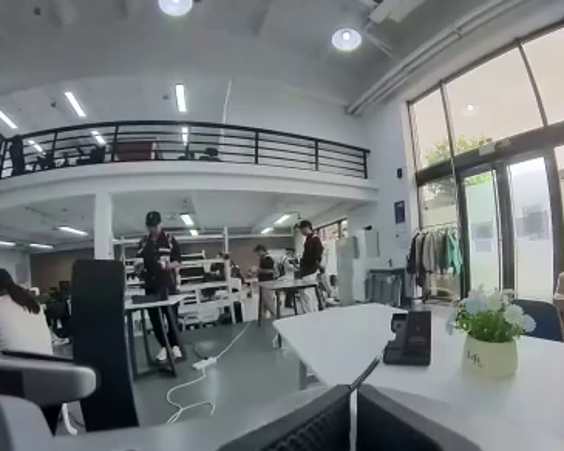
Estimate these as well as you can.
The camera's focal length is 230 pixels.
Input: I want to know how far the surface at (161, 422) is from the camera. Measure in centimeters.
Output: 132 centimeters.
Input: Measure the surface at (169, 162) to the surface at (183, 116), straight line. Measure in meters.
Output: 2.72 meters.
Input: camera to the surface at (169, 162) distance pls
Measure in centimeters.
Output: 418 centimeters.
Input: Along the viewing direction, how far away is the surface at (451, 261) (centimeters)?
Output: 297 centimeters.
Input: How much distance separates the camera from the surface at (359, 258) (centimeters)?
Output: 516 centimeters.
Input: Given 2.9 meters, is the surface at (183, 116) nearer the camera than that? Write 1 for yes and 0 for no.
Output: 0
